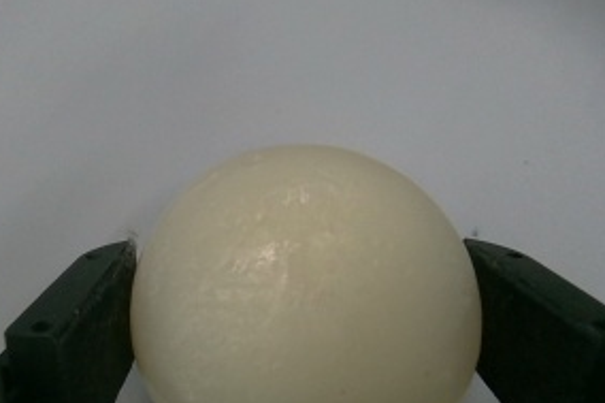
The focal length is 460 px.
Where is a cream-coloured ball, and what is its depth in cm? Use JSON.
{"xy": [307, 312], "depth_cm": 7.1}
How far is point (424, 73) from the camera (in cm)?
13.8
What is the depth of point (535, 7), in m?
0.145
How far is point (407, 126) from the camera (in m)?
0.132
